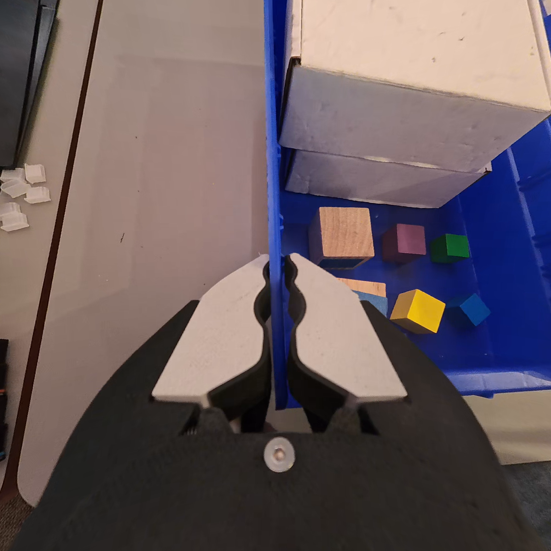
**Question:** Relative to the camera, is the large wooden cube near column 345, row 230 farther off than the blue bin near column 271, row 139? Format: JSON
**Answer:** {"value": true}

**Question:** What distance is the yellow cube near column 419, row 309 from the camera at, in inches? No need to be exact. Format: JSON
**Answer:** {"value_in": 8}

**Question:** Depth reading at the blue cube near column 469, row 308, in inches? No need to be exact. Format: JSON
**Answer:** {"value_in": 8}

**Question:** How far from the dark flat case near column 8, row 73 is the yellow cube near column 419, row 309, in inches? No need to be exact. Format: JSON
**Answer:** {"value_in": 16}

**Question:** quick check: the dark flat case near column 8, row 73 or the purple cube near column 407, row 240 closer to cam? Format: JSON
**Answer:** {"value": "purple cube"}

